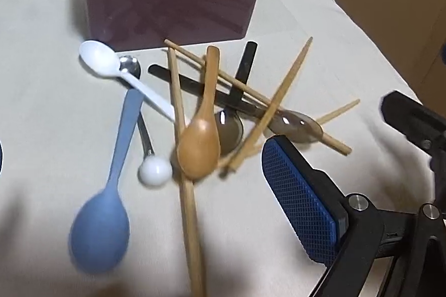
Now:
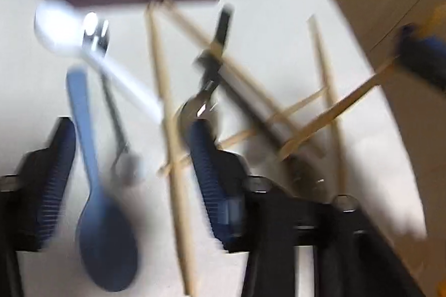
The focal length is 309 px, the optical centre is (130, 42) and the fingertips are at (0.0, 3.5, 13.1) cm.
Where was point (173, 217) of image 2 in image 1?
[183, 217]
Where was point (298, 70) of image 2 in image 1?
[321, 86]
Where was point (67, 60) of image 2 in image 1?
[106, 83]
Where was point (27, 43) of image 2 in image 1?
[69, 76]
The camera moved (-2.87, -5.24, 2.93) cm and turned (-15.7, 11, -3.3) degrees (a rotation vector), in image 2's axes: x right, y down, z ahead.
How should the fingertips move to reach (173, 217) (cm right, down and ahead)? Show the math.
In image 1: (183, 217)
Lens distortion: large, but it has little effect on this depth
Without the rotation = (183, 217) rotated by (15.7, -11, 3.3) degrees = (114, 117)
Shift in y = 117 − 217 = -100 px
Pixels from centre = 117 − 42 = 75 px
Depth = (focal length × move down − pixels from centre × move ahead) ÷ shift = (309 × (-5.24) − 75 × 2.93) ÷ (-100) = (-1619.16 − 219.75) ÷ (-100) = -1838.91 ÷ (-100) = 18.4 cm
Right of the camera ≈ 2.9 cm
Down from the camera ≈ 11.8 cm
Offset = (right, down, depth) − fingertips = (2.9, 11.8, 18.4) − (0.0, 3.5, 13.1) = (2.9, 8.3, 5.3) cm
Would the fingertips close on that exact spot? no
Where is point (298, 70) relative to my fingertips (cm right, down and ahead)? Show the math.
In image 1: (321, 86)
Lens distortion: too large to triangulate
Depth ≈ 28.8 cm
Right of the camera ≈ 17.5 cm
Down from the camera ≈ 2.9 cm
Offset = (right, down, depth) − fingertips = (17.5, 2.9, 28.8) − (0.0, 3.5, 13.1) = (17.5, -0.6, 15.7) cm
Would the fingertips close on that exact spot? no
